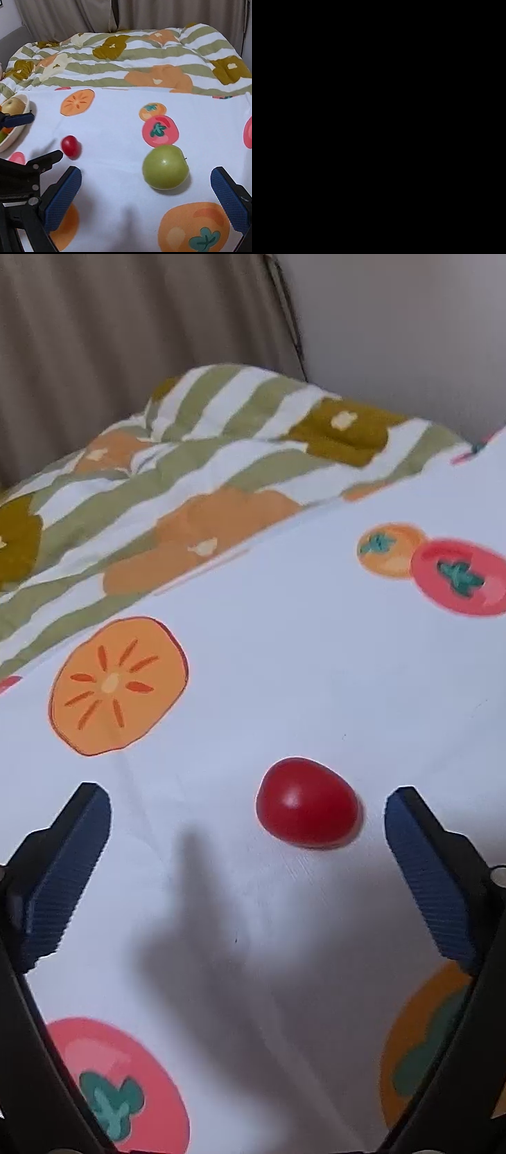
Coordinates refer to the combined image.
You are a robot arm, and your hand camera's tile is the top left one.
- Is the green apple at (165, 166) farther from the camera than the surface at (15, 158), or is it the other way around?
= surface at (15, 158)
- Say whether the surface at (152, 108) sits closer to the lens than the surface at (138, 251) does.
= No.
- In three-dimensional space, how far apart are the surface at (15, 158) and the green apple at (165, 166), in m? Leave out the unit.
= 0.303
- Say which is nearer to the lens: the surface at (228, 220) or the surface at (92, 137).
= surface at (228, 220)
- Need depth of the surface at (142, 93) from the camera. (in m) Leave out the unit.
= 0.307
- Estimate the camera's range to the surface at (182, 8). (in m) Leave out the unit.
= 0.862
